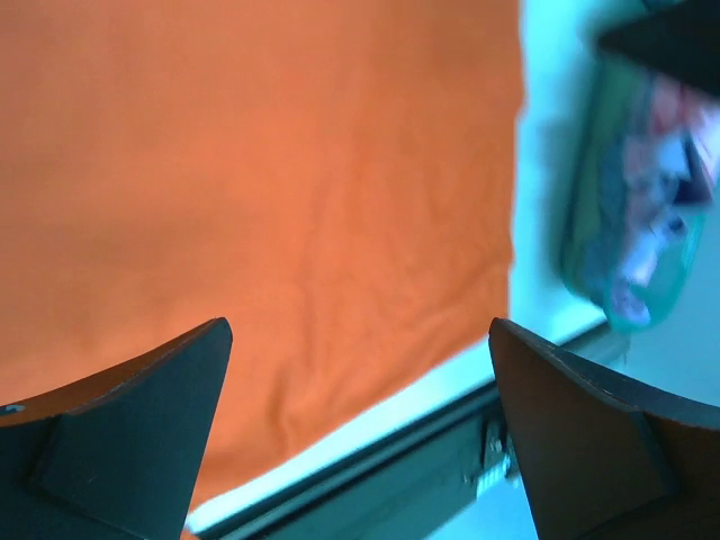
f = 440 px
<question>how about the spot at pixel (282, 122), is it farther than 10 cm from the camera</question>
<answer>yes</answer>
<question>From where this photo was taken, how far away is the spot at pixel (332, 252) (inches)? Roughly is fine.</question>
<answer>12 in from the camera.</answer>
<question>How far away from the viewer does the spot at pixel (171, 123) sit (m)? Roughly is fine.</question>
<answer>Roughly 0.23 m from the viewpoint.</answer>
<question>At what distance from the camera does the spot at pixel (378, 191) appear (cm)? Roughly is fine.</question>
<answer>Estimated at 32 cm.</answer>
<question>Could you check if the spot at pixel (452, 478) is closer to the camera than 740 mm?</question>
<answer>yes</answer>
